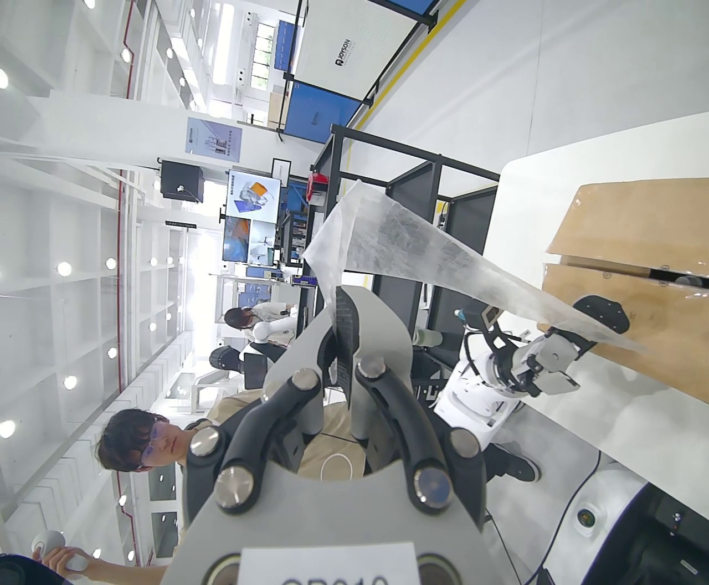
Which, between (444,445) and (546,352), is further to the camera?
(546,352)

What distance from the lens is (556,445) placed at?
45.96 inches

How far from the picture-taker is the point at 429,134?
2275 mm

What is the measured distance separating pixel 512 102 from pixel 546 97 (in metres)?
0.23

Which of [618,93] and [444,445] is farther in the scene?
[618,93]

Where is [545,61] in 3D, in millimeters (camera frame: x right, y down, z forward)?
(1064, -1246, 1297)

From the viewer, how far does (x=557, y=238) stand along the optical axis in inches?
16.18

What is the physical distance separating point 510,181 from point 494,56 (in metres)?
1.67

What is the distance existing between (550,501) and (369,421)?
167.0cm

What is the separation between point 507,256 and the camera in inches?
28.83

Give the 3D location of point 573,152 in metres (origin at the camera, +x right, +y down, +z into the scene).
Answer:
(0.510, -0.317, 0.566)

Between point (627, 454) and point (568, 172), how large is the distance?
58.4 centimetres

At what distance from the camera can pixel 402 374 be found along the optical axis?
91mm

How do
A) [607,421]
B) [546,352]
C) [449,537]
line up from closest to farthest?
[449,537], [546,352], [607,421]

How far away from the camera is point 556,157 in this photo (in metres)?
0.60

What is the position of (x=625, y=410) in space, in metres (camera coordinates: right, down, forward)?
(0.499, 0.215, 0.443)

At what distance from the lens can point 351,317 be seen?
102 mm

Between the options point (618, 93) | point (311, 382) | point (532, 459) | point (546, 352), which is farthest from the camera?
point (532, 459)

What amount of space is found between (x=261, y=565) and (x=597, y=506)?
1.16m

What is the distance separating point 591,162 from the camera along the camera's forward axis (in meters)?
0.53

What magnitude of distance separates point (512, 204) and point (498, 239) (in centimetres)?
10.2

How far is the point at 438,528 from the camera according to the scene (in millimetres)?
49

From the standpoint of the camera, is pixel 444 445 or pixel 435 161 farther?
pixel 435 161
